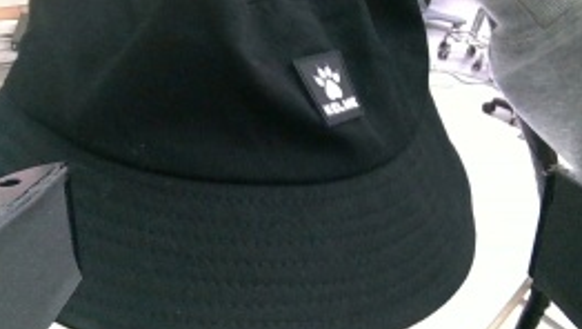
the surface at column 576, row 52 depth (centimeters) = 29
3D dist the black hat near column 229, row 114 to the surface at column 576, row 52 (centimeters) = 22
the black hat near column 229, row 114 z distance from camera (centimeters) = 18
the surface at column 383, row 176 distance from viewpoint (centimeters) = 21
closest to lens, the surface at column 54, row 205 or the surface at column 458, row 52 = surface at column 54, row 205
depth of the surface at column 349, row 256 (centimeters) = 19
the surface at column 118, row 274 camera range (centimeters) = 17
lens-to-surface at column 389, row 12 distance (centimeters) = 23
